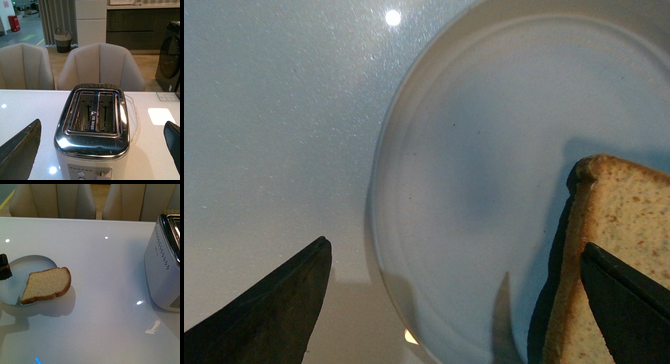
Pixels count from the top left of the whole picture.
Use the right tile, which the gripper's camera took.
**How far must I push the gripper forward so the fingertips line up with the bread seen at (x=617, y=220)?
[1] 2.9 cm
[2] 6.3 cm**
[1] 2.9 cm

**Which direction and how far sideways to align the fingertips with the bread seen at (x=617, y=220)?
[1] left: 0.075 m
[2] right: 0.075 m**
[2] right: 0.075 m

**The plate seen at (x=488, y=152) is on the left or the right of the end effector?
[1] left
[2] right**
[2] right

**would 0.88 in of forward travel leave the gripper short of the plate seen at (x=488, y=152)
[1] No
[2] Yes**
[2] Yes

